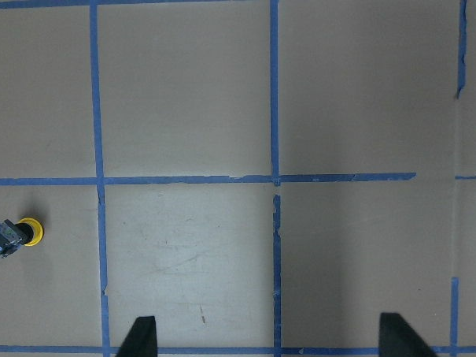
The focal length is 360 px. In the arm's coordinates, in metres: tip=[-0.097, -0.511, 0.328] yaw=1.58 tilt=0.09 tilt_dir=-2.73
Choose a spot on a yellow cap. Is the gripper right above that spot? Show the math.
Yellow cap: pixel (34, 224)
Going straight down, the gripper lands at: (256, 225)
Gap right in the picture ≈ -0.302 m
Gap up in the picture ≈ 0.007 m
Picture right, in the arm's axes = (cos(yaw), sin(yaw)) = (cos(1.58), sin(1.58)) = (-0.009, 1.000)
Picture up, in the arm's axes = (-sin(yaw), cos(yaw)) = (-1.000, -0.009)
Move = gap right × picture right + gap up × picture up = -0.302 × (-0.009, 1.000) + 0.007 × (-1.000, -0.009) = (-0.004, -0.302) m
New position = tip + move = (-0.097, -0.511) + (-0.004, -0.302) = (-0.101, -0.813) m
Length of the move = √((-0.004)² + (-0.302)²) = 0.302 m
Lined up (within 0.02 m)? 0.302 ≥ 0.02, so no
